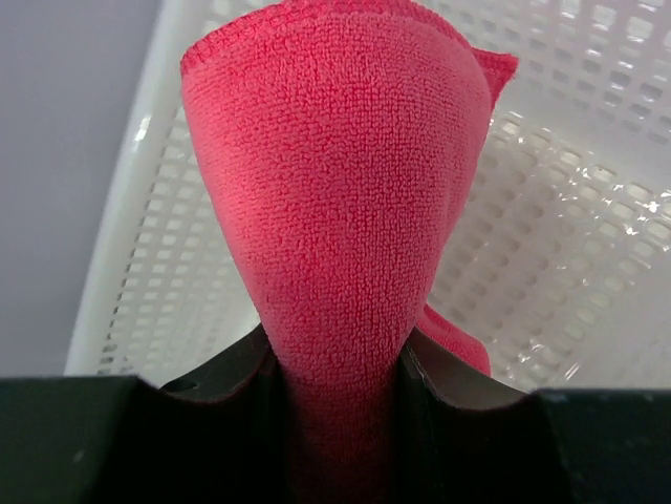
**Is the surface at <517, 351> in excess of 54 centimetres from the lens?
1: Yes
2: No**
2

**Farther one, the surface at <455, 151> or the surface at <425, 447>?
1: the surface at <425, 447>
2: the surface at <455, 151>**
2

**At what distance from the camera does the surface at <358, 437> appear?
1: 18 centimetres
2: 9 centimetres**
2

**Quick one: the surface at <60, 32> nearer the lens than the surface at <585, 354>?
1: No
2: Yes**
1

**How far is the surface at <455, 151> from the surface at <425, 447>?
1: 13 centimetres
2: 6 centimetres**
2

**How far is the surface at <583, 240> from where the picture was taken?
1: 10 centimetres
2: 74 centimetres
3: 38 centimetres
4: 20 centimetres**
4

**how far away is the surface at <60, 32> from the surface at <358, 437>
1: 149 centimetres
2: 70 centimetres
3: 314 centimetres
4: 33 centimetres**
4

